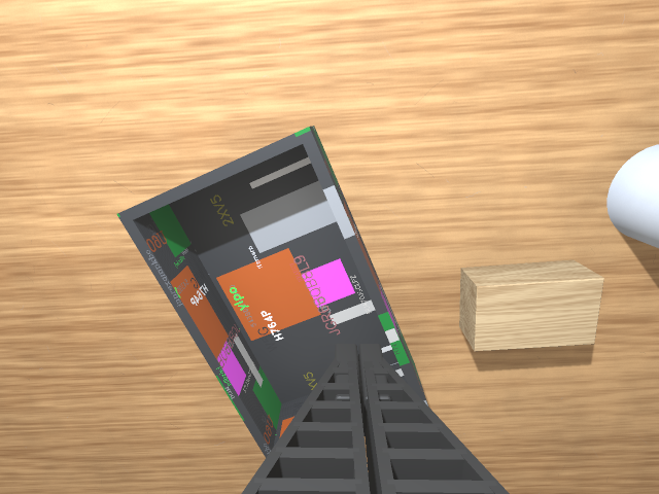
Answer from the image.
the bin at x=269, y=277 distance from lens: 31.2 centimeters
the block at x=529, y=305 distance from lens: 27.7 centimeters
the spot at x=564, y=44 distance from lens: 26.0 centimeters
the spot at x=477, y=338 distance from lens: 28.6 centimeters
